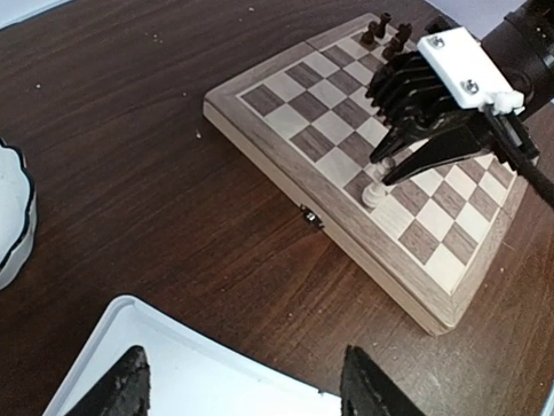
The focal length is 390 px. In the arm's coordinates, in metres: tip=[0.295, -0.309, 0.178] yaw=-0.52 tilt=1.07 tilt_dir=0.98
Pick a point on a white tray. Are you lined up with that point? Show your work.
White tray: pixel (207, 387)
Spot straight below the gripper: (214, 396)
Error right in the picture: about -0.004 m
Error up in the picture: about 0.006 m
Picture right, in the arm's axes = (cos(yaw), sin(yaw)) = (cos(-0.52), sin(-0.52)) = (0.868, -0.497)
Picture up, in the arm's axes = (-sin(yaw), cos(yaw)) = (0.497, 0.868)
Move = error right * picture right + error up * picture up = -0.004 * (0.868, -0.497) + 0.006 * (0.497, 0.868) = (0.000, 0.007) m
Target = tip + move = (0.295, -0.309) + (0.000, 0.007) = (0.295, -0.302) m
Length of the move = sqrt(0.000^2 + 0.007^2) = 0.007 m
Lined up (within 0.02 m)? 0.007 < 0.02, so yes
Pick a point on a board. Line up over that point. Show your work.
Board: pixel (299, 115)
Spot straight below the gripper: (214, 396)
Error right in the picture: about 0.064 m
Error up in the picture: about 0.230 m
Picture right, in the arm's axes = (cos(yaw), sin(yaw)) = (cos(-0.52), sin(-0.52)) = (0.868, -0.497)
Picture up, in the arm's axes = (-sin(yaw), cos(yaw)) = (0.497, 0.868)
Move = error right * picture right + error up * picture up = 0.064 * (0.868, -0.497) + 0.230 * (0.497, 0.868) = (0.170, 0.168) m
Target = tip + move = (0.295, -0.309) + (0.170, 0.168) = (0.465, -0.141) m
Length of the move = sqrt(0.170^2 + 0.168^2) = 0.239 m
Lined up before the move (within 0.02 m)? 0.239 >= 0.02, so no
